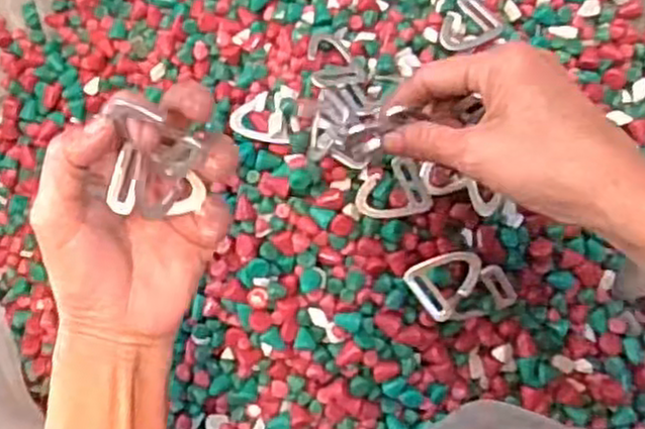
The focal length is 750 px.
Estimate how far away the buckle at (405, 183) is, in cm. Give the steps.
Edges: (353, 201), (433, 201)
True span ~ 4.8 cm
Span in pixels = 433 - 353 = 80 px
Distance = focal length * true span / span in pixels = 750 * 4.8 / 80 = 45.0 cm
